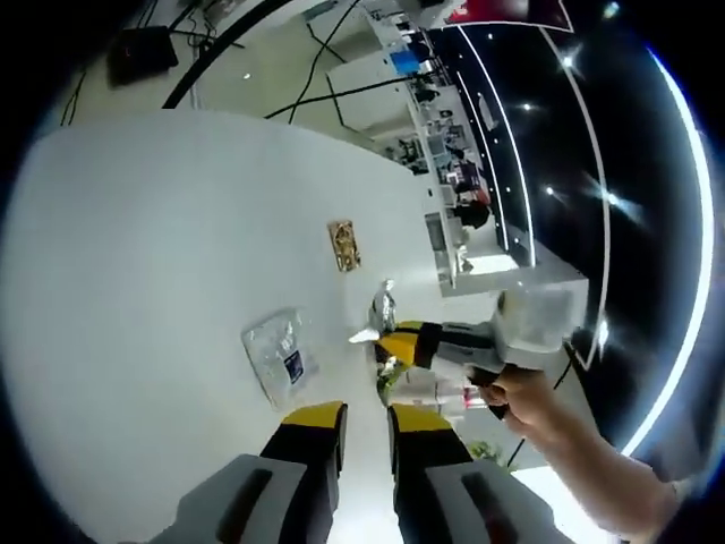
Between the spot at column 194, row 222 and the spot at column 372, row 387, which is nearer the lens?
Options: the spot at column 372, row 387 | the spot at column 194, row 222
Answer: the spot at column 194, row 222
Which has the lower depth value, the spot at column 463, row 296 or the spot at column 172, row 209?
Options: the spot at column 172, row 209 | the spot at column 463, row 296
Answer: the spot at column 172, row 209
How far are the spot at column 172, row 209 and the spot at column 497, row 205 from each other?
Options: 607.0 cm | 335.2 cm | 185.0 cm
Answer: 607.0 cm
